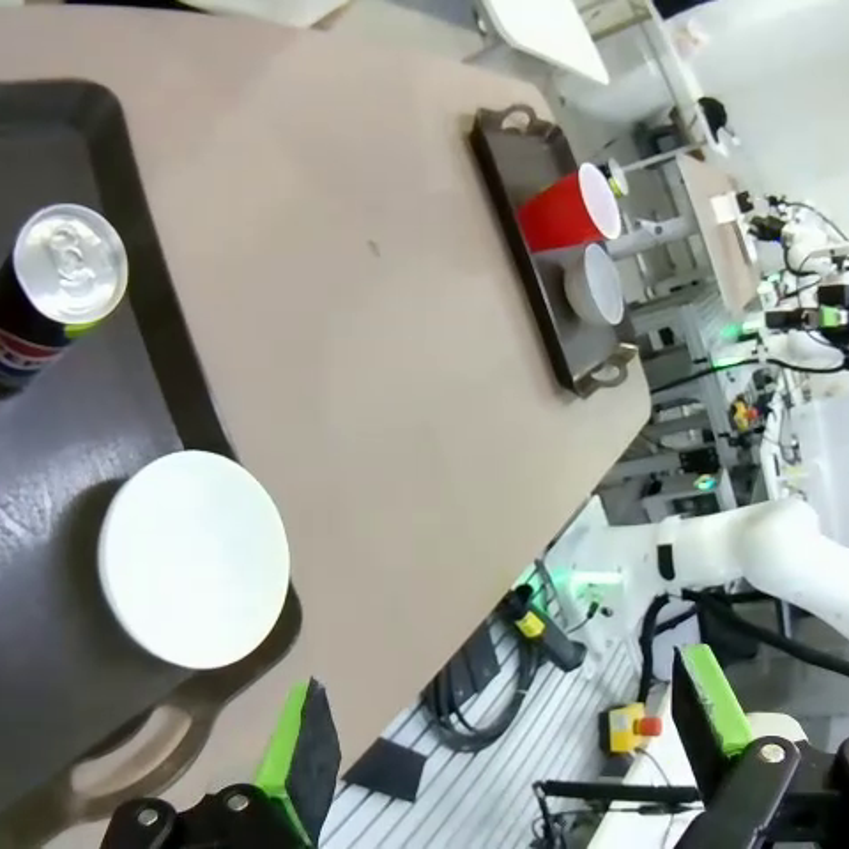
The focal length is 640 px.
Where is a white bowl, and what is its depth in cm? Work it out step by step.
Pixel: (593, 283)
Edge pixels: (582, 253), (605, 324)
Span in the image = sqrt((605 - 582)**2 + (324 - 253)**2) = 75 px
Actual span ~ 9.7 cm
Depth = focal length * actual span / span in the image = 640 * 9.7 / 75 = 82.8 cm
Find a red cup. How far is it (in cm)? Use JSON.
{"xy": [572, 213], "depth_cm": 76.3}
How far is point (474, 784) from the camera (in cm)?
73.3
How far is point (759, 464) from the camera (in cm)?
234.3
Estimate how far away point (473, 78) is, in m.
0.774
